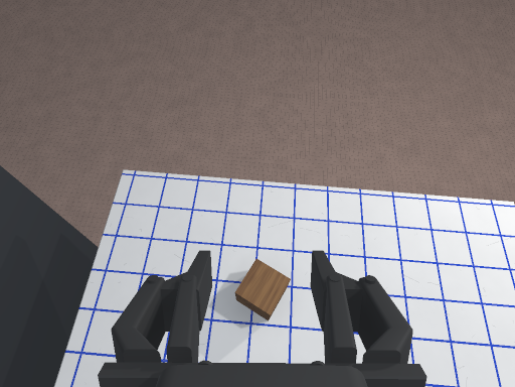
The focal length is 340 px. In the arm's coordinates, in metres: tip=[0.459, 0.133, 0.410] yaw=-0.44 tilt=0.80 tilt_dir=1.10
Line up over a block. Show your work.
Block: at (262, 289)
Where the gripper would land if lowered vertically: (253, 333)
Offset right in the image ~ 0.010 m
Offset up in the image ~ 0.049 m
Image right, in the arm's axes = (cos(yaw), sin(yaw)) = (cos(-0.44), sin(-0.44)) = (0.905, -0.426)
Image up, in the arm's axes = (-sin(yaw), cos(yaw)) = (0.426, 0.905)
Move = offset right * image right + offset up * image up = 0.010 * (0.905, -0.426) + 0.049 * (0.426, 0.905) = (0.030, 0.040) m
Target = tip + move = (0.459, 0.133) + (0.030, 0.040) = (0.489, 0.173) m
Distance to move = sqrt(0.030**2 + 0.040**2) = 0.050 m
Lined up before moving (within 0.02 m)? 0.050 >= 0.02, so no
